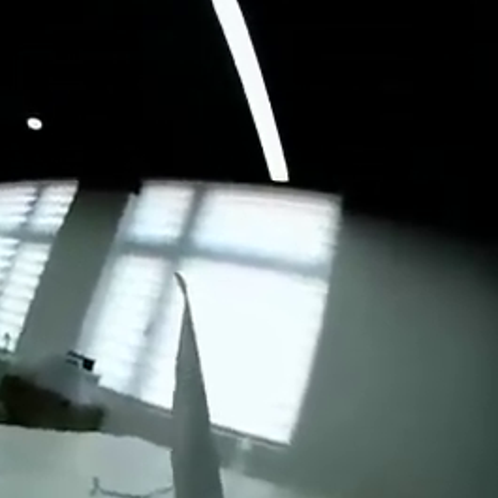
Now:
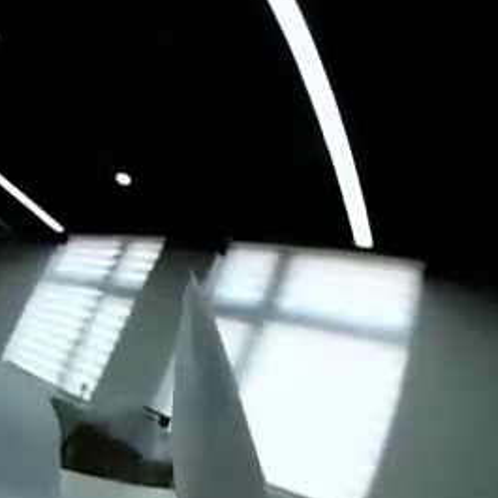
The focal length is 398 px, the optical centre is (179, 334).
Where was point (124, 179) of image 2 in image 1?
[36, 123]
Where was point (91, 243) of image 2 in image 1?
[5, 191]
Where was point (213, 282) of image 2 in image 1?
[127, 222]
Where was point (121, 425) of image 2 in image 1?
[47, 374]
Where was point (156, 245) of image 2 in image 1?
[71, 188]
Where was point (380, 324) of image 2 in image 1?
[300, 257]
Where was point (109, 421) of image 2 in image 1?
[36, 371]
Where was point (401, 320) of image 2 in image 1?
[320, 253]
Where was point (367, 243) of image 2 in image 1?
[283, 176]
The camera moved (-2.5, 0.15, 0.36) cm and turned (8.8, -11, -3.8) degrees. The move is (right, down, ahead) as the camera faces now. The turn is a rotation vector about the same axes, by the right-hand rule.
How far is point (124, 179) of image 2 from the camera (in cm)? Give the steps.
Same point in image 1: (36, 123)
Lens distortion: too large to triangulate
Depth by eye ~ 299.0 cm
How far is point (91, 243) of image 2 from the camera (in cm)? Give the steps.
Same point in image 1: (5, 191)
Lens distortion: too large to triangulate
Depth by eye ~ 448.3 cm
